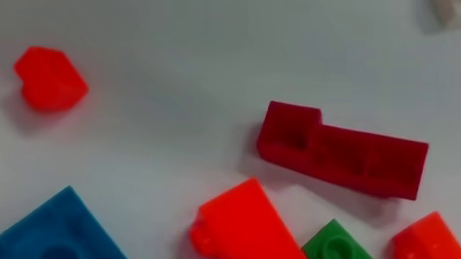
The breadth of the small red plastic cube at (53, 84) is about two centimetres.
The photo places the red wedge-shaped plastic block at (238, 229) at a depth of twenty centimetres.
